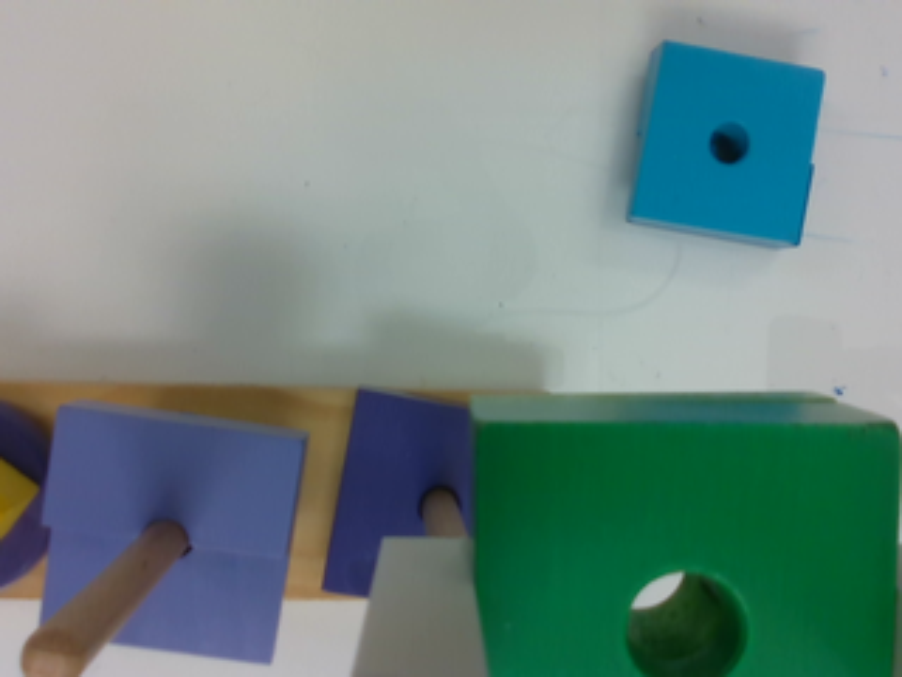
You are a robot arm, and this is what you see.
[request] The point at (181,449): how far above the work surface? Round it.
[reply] 9 cm
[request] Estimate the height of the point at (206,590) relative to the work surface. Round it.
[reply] 8 cm
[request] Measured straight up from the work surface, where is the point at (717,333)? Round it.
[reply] 0 cm
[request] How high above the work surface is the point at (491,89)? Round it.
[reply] 0 cm
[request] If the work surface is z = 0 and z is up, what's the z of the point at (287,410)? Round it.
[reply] 2 cm
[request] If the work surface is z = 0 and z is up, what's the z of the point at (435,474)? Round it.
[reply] 4 cm
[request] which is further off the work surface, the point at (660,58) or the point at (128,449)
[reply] the point at (128,449)
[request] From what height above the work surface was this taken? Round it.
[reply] 37 cm
